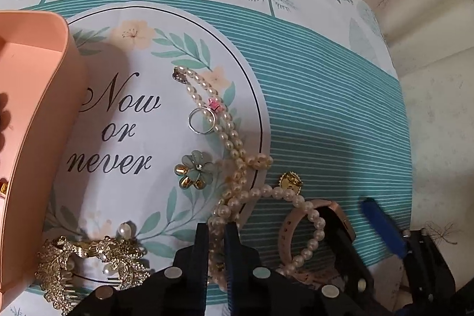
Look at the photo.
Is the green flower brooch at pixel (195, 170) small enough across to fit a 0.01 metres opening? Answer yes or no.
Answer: no
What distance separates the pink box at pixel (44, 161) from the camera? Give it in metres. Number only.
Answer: 0.093
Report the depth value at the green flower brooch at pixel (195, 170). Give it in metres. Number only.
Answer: 0.132
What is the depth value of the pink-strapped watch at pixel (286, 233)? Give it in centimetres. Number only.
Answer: 13.7
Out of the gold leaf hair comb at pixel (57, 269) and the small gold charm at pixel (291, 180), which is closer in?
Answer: gold leaf hair comb
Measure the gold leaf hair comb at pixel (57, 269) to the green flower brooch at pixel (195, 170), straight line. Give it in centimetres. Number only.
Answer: 10.4
